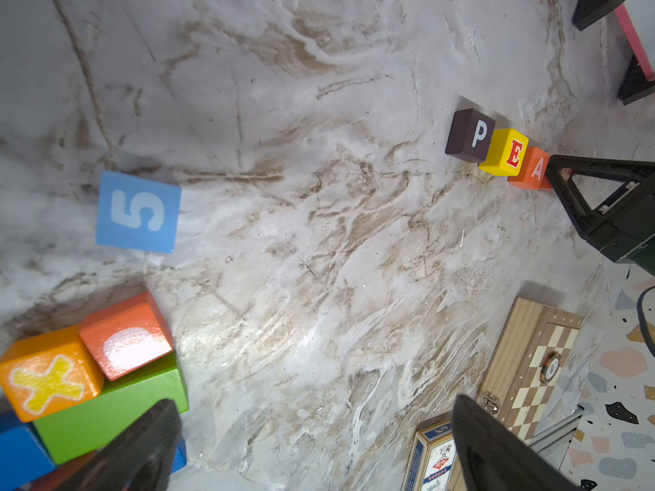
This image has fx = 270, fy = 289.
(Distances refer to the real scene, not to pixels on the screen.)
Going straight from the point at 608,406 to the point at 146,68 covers 86.8 cm.
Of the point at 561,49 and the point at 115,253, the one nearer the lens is the point at 115,253.
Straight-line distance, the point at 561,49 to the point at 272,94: 27.9 cm.
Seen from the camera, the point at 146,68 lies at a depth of 12.0 cm.
